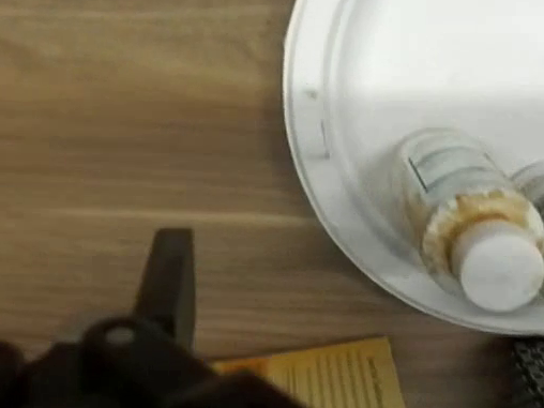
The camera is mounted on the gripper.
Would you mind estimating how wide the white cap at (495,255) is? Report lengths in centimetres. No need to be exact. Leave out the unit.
3
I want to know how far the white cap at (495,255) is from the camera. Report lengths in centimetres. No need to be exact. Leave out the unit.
24
